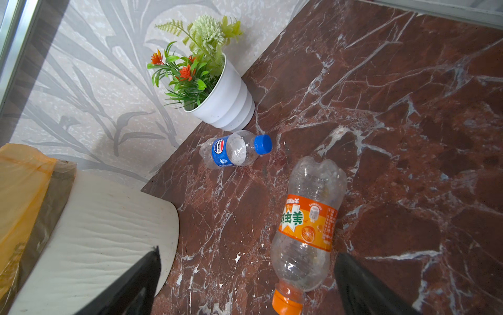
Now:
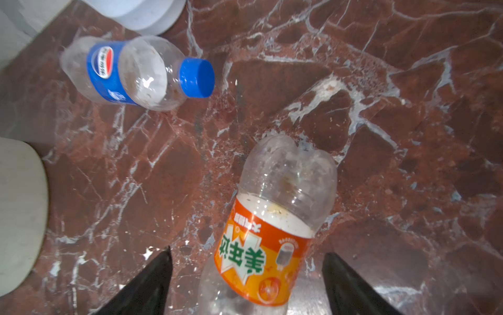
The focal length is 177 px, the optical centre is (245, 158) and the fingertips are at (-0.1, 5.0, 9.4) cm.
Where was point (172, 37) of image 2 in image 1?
[248, 129]
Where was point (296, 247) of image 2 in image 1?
[320, 209]
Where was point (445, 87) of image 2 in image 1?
[412, 114]
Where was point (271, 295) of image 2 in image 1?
[310, 237]
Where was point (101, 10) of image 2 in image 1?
[215, 125]
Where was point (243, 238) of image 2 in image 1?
[291, 208]
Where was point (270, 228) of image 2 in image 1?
[304, 199]
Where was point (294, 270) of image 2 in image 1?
[322, 225]
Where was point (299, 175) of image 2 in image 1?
[318, 172]
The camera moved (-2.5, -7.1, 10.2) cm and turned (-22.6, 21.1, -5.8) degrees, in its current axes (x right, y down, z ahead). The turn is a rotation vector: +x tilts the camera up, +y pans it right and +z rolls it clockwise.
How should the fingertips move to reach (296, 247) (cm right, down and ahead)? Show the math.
In image 1: (320, 209)
Lens distortion: small
Corrected for the turn = (320, 209) rotated by (22.6, -21.1, 5.8) degrees = (247, 139)
Shift in y = 139 - 247 = -108 px
Pixels from centre = 139 - 158 = -19 px
Depth = (focal length · move down - pixels from centre · move ahead) / shift = (177 · (-7.1) - (-19) · 10.2) / (-108) = (-1256.7 - (-193.8)) / (-108) = -1062.9 / (-108) = 9.8 cm
Right of the camera ≈ 2.9 cm
Down from the camera ≈ 4.6 cm
From the fingertips = (right, down, depth) - fingertips = (2.9, 4.6, 9.8) - (-0.1, 5.0, 9.4) = (3.0, -0.4, 0.4) cm
Between the fingers? maybe
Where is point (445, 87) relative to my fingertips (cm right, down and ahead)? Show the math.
In image 1: (412, 114)
Lens distortion: small
Corrected for the turn = (412, 114) rotated by (22.6, -21.1, 5.8) degrees = (338, 63)
Shift in x = 338 - 445 = -107 px
Pixels from centre = 338 - 245 = 93 px
Depth = (focal length · move right - pixels from centre · move ahead) / shift = (177 · (-2.5) - 93 · 10.2) / (-107) = (-442.5 - 948.6) / (-107) = -1391.1 / (-107) = 13.0 cm
Right of the camera ≈ 14.7 cm
Down from the camera ≈ -4.9 cm
From the fingertips = (right, down, depth) - fingertips = (14.7, -4.9, 13.0) - (-0.1, 5.0, 9.4) = (14.8, -9.9, 3.6) cm
Between the fingers? no
